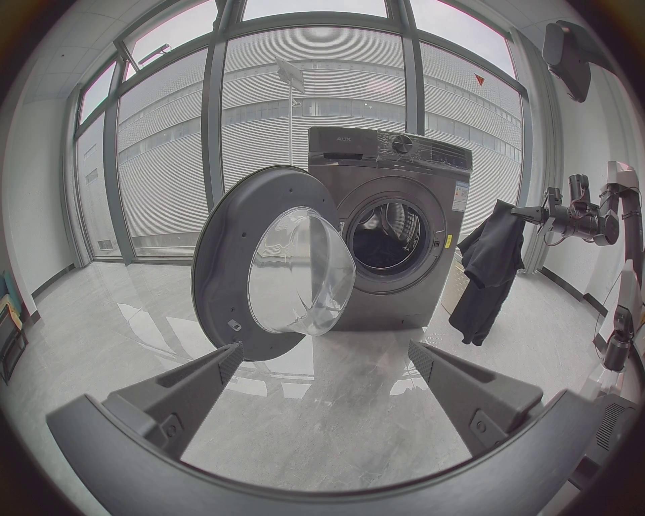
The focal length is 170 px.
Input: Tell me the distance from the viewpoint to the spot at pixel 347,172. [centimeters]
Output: Estimated at 51.0 cm.
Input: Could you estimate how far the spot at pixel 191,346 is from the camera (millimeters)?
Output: Looks like 646 mm.
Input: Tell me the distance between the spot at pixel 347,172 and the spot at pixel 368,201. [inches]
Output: It comes to 4.7 in.
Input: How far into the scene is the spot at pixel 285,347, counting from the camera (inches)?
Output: Estimated at 15.9 in.
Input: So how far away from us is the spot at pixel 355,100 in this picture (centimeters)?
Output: It's 96.5 cm away.
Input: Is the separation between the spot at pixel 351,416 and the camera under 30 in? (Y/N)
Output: Y.
